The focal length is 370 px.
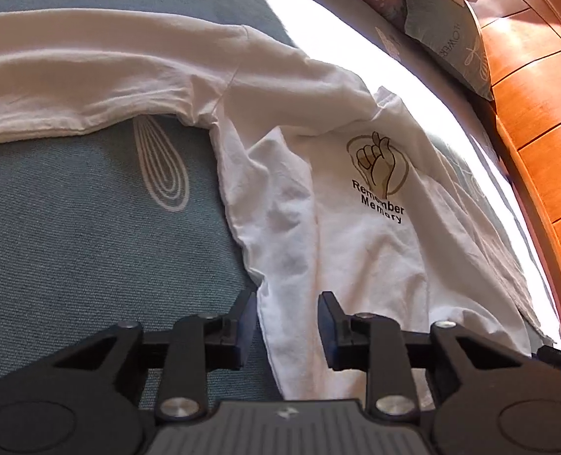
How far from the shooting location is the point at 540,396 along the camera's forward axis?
5.4 centimetres

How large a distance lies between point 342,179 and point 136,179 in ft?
0.666

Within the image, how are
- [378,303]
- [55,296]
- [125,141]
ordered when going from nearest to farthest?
[55,296], [125,141], [378,303]

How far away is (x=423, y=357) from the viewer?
0.095 meters

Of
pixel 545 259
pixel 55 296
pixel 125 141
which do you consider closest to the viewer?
pixel 55 296

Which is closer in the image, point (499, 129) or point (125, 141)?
point (125, 141)

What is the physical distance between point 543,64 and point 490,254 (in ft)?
2.883

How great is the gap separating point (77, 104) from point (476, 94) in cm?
119.3

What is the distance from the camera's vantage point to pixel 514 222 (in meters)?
0.759

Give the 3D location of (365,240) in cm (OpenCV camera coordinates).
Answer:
(7.4, 1.1, 31.9)

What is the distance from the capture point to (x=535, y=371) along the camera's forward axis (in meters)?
0.062

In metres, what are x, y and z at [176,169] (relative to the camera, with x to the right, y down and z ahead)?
(-0.068, -0.037, 0.231)

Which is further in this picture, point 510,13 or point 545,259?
point 510,13

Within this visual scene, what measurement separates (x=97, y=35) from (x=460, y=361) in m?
0.272

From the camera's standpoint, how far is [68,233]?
0.168m

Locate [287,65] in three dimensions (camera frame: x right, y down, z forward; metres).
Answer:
(0.006, -0.146, 0.308)

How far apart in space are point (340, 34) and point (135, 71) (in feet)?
1.530

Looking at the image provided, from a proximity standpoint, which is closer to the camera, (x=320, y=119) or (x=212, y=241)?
(x=212, y=241)

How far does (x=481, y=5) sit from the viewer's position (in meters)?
1.122

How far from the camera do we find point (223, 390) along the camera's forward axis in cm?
18.2

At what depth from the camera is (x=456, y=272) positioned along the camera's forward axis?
0.375 m

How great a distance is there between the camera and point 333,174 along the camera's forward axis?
1.118ft

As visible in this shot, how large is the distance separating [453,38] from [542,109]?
371 millimetres
